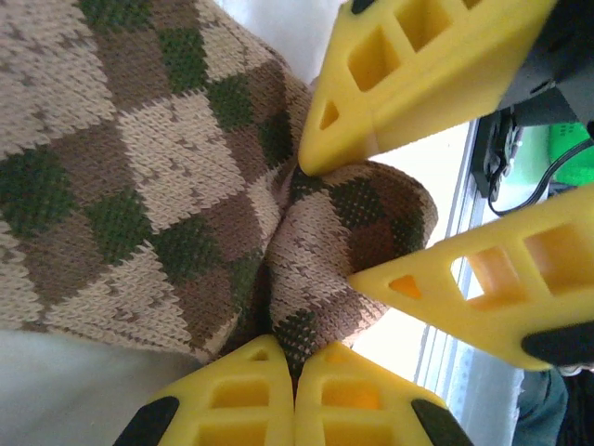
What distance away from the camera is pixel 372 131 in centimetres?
8.2

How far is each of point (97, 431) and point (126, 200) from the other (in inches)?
2.04

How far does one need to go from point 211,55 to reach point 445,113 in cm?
5.8

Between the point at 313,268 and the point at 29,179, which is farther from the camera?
the point at 313,268

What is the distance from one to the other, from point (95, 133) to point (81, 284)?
28 millimetres

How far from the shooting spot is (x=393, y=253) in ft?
0.302

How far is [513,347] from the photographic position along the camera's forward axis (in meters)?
0.065

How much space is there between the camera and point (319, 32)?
128 mm

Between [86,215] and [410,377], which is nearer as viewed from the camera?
[86,215]

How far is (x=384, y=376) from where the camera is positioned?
0.071 metres

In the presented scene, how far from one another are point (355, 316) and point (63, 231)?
0.064 m

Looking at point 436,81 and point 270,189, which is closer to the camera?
point 436,81

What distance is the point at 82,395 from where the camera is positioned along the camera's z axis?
0.250ft

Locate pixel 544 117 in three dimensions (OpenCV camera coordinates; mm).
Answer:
(219, -94, 312)

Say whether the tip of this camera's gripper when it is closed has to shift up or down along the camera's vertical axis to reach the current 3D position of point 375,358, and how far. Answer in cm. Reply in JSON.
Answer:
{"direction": "down", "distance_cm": 3.3}

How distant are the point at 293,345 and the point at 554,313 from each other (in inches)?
1.99

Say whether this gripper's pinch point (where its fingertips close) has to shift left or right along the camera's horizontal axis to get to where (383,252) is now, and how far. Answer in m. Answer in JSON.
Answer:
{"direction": "right", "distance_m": 0.022}

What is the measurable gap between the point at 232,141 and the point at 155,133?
19mm

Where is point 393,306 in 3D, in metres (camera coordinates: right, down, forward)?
(0.022, 0.017, 0.078)

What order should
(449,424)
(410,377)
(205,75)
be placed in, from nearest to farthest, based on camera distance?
(449,424) < (205,75) < (410,377)

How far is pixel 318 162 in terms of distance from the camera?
89 millimetres

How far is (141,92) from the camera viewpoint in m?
0.072

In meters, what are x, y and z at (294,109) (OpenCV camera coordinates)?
(0.001, -0.032, 0.101)

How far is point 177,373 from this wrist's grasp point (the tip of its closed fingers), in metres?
0.030

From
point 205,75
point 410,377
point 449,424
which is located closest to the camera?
point 449,424

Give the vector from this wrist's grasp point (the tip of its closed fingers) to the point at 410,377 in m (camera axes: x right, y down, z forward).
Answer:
(0.075, 0.062, 0.136)

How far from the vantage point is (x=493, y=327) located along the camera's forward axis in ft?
0.217
